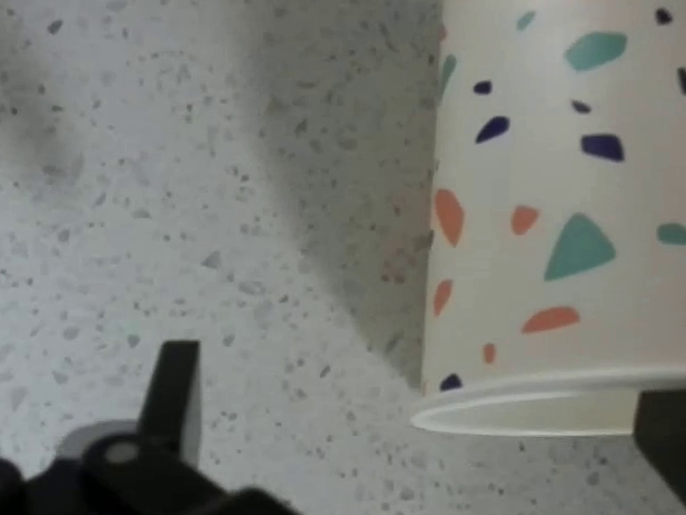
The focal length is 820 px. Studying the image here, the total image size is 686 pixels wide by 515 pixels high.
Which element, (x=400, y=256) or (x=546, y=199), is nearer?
(x=546, y=199)

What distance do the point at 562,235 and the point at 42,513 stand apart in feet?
0.34

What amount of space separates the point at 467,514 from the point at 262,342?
7.1 cm

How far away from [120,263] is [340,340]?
6.0 centimetres

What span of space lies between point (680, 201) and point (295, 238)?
9.4 centimetres

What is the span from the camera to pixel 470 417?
0.19m

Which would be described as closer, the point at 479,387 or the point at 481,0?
the point at 479,387

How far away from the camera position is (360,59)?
0.23m

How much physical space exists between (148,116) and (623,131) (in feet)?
0.37

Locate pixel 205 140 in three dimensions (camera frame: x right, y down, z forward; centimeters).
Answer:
(-3.6, -3.0, 20.9)

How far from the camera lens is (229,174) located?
0.21m

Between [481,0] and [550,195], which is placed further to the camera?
[481,0]

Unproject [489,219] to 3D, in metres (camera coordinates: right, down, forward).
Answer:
(0.029, -0.007, 0.166)

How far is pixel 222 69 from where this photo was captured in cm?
21.4

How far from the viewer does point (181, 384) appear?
135 millimetres

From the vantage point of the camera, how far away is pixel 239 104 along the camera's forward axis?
214 millimetres

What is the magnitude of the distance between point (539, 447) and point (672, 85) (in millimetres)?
105

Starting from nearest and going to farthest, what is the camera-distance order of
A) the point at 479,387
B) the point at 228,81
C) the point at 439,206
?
the point at 479,387 → the point at 439,206 → the point at 228,81

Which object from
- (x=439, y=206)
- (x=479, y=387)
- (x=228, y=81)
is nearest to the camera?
(x=479, y=387)

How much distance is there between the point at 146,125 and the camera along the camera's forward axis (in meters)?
0.20

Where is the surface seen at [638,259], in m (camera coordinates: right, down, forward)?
(0.052, 0.001, 0.149)

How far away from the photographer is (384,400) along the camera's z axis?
0.703ft

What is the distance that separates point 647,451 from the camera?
0.534 feet
